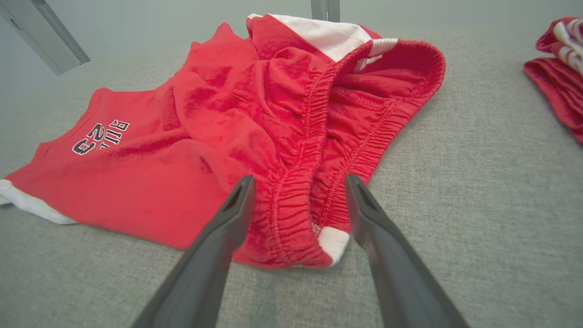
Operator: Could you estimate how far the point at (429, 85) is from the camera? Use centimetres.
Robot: Approx. 17 cm.
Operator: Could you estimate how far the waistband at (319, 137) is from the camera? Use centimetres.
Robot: Approx. 15 cm.
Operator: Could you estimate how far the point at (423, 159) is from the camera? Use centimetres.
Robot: Approx. 14 cm.
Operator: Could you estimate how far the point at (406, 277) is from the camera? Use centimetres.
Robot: Approx. 6 cm.
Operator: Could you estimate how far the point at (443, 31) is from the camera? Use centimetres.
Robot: Approx. 26 cm.
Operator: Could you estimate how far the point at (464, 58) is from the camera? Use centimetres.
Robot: Approx. 20 cm.
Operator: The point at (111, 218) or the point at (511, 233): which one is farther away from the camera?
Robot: The point at (111, 218).
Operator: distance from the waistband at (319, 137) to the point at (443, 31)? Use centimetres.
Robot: Approx. 24 cm.
